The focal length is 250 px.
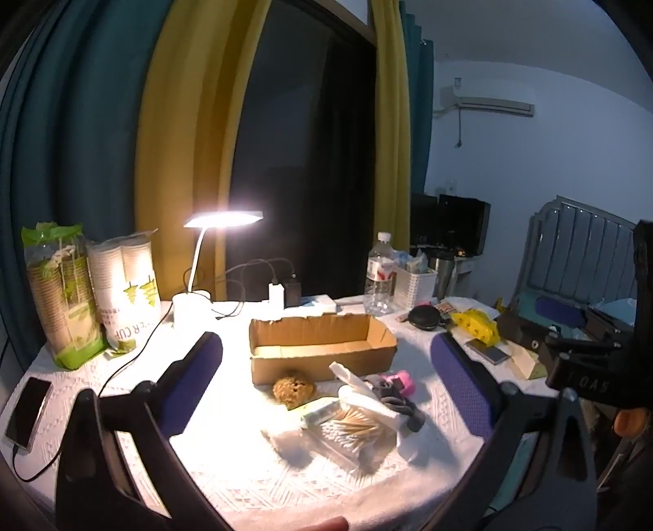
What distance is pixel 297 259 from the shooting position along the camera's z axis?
3.686ft

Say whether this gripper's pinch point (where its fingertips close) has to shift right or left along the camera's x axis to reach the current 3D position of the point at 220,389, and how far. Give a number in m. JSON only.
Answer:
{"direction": "left", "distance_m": 0.171}

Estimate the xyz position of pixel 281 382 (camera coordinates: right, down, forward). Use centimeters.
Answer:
(-6.5, 18.1, 34.9)

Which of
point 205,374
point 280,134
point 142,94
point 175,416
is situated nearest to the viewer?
point 175,416

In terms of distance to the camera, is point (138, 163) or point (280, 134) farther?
point (280, 134)

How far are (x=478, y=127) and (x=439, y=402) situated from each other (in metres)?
2.421

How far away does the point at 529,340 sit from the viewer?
114mm

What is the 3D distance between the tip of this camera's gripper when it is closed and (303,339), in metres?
0.398

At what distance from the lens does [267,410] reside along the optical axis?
0.327 metres

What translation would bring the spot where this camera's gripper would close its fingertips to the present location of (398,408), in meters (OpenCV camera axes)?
(0.097, 0.153, 0.145)

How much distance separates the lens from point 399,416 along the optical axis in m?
0.260

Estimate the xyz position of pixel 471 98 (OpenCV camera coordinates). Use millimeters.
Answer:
(1382, -1549, 1656)

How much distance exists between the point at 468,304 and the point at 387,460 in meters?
0.557

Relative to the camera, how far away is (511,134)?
1.553m

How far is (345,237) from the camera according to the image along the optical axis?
1280mm

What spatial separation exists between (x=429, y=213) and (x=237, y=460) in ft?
6.568

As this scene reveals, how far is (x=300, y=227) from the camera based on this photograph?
1100mm

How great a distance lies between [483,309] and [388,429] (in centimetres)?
51.0

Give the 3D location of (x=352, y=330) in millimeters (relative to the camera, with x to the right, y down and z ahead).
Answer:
(62, 144, 530)

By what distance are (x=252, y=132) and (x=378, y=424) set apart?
3.260 feet

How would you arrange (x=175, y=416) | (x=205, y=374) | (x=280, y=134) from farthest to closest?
(x=280, y=134) > (x=205, y=374) > (x=175, y=416)

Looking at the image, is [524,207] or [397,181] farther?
[524,207]

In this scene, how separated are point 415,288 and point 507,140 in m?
2.041

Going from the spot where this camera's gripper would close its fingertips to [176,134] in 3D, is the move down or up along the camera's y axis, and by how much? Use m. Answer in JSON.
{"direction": "up", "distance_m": 0.358}

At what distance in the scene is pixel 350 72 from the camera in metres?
1.056

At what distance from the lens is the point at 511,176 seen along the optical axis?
1657mm

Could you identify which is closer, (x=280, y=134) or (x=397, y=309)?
(x=397, y=309)
